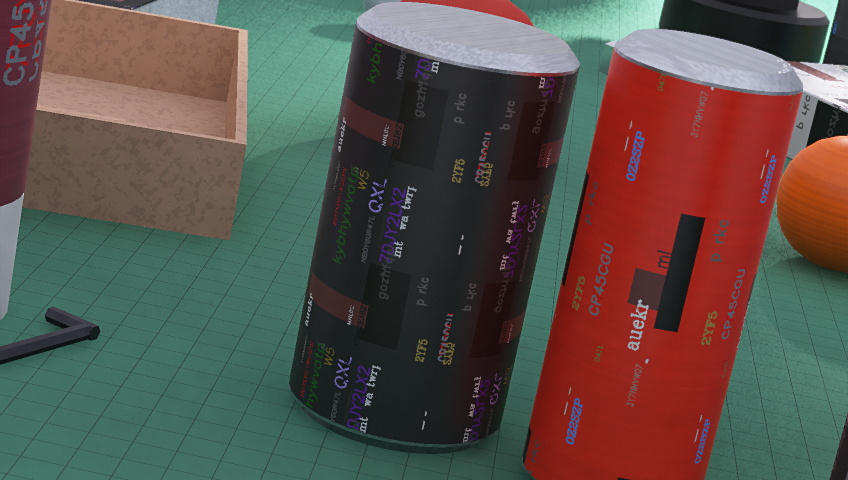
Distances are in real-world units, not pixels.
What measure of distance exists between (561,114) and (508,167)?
0.078 feet

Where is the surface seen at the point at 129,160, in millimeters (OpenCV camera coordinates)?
(-108, -29, 746)

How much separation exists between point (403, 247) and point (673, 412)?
0.088m

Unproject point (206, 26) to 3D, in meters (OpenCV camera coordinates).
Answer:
(-0.100, -0.098, 0.937)

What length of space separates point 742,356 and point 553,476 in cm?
18.7

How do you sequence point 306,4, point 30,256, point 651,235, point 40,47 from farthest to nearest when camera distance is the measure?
point 306,4, point 30,256, point 40,47, point 651,235

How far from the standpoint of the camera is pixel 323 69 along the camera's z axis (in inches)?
42.09

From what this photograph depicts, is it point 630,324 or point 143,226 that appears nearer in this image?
point 630,324

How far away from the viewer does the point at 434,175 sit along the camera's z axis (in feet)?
1.867

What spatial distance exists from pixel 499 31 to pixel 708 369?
0.116 m

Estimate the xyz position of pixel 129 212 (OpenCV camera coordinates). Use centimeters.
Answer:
(-10.9, -1.0, 75.2)

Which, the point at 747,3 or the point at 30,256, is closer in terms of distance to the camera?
the point at 30,256

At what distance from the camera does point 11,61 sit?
23.53 inches

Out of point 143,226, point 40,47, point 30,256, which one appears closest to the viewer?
point 40,47

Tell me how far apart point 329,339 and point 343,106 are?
0.068m

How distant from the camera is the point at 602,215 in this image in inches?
22.01

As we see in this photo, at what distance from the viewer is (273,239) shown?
0.770 meters

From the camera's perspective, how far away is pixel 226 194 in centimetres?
75.3

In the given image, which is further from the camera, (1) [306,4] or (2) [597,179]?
(1) [306,4]

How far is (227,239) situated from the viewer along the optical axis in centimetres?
75.8

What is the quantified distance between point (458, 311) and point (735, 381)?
0.170m

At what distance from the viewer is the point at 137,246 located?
731 millimetres

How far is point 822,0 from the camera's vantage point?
1.688 meters
